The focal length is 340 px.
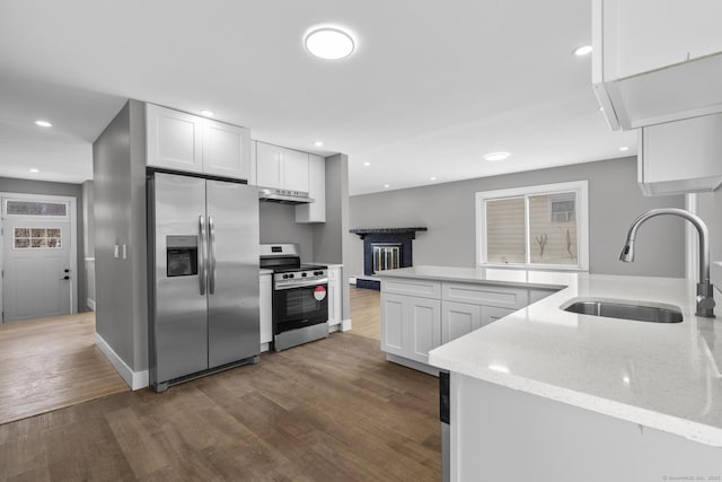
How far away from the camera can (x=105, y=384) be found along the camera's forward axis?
2.91 m

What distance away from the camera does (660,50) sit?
705 millimetres

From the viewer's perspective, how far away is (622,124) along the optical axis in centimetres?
103

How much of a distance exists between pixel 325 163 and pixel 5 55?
10.2 feet

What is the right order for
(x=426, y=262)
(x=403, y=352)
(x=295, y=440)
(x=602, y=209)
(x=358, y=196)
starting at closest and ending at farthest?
(x=295, y=440), (x=403, y=352), (x=602, y=209), (x=426, y=262), (x=358, y=196)

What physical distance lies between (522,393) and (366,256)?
25.4ft

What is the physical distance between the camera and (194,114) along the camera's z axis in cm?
311

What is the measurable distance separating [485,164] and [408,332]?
341 centimetres

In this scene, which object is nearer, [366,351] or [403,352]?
[403,352]

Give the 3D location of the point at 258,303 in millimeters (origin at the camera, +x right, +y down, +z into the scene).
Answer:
(-1024, 622, 3430)

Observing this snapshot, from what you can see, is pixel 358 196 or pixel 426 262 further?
pixel 358 196

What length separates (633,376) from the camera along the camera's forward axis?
2.45ft

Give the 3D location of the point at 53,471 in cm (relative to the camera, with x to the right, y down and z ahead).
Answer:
(-163, 122, 181)

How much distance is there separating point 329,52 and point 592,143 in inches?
145

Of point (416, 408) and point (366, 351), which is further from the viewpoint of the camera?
point (366, 351)

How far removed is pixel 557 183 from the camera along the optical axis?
5535 mm

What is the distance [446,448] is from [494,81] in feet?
8.25

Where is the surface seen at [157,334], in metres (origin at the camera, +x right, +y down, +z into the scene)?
(-1.64, 0.75, 2.75)

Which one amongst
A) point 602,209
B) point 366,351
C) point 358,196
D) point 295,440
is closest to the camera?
point 295,440

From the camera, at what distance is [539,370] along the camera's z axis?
2.56ft

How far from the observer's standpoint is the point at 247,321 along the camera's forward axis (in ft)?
10.9

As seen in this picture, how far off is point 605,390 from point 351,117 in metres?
3.05

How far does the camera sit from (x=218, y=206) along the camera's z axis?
3.11 metres
